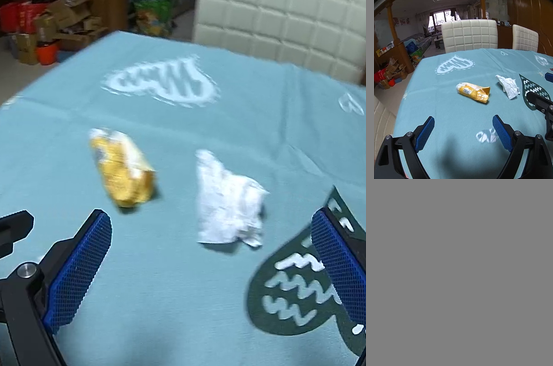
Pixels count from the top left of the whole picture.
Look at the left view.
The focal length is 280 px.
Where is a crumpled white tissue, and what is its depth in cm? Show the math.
Position in the image: (227, 201)
Opposite edges: (197, 196), (264, 200)
Span in pixels = √((264 − 197)² + (200 − 196)²) = 67 px
Real span ≈ 5.2 cm
Depth = focal length × real span ÷ span in pixels = 280 × 5.2 ÷ 67 = 21.7 cm
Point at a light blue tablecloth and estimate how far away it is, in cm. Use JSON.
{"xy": [167, 304], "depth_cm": 16.7}
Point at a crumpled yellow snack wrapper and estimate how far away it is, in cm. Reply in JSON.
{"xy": [122, 172], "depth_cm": 23.0}
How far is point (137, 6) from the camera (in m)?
2.26
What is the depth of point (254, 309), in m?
0.17
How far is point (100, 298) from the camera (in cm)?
16.3
